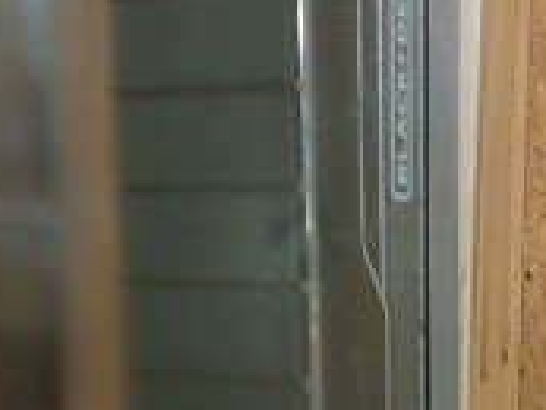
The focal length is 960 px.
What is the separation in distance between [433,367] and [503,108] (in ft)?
0.250

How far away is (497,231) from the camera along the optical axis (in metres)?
0.258

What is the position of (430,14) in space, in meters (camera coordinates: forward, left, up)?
(0.222, -0.036, 0.043)

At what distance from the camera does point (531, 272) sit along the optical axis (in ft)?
0.949

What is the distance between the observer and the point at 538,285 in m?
0.289

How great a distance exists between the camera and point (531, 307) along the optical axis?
28.9 centimetres

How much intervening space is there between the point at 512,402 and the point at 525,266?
4.1cm

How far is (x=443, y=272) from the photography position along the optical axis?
0.225 m

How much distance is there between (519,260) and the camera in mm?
287

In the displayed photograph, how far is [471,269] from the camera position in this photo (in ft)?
0.764

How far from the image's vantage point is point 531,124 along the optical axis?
28.8 centimetres

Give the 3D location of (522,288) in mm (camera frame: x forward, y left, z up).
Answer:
(290, -76, -25)

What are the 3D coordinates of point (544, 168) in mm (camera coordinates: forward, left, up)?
(287, -81, 11)

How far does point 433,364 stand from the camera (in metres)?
0.223
